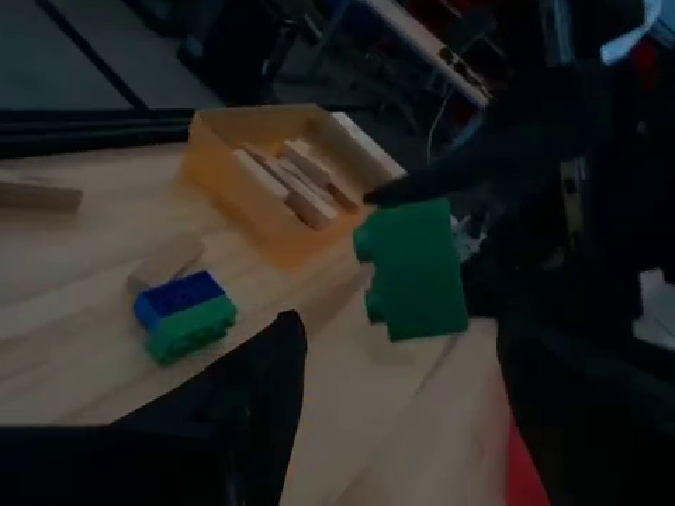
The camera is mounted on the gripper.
Which direction, as seen by the camera, would carry the tan wooden block located at column 182, row 250 toward the green brick located at column 404, row 238 rather than away from it: left or right? Right
If a robot used the green brick located at column 404, row 238's position as its estimate of where the tan wooden block located at column 182, row 250 is, which way would that estimate be off in the image, right or left? Right
If the two objects were slid sideways until they lined up along the camera's line of sight, which would be blocked from view, the tan wooden block located at column 182, row 250 or the green brick located at column 404, row 238? The tan wooden block
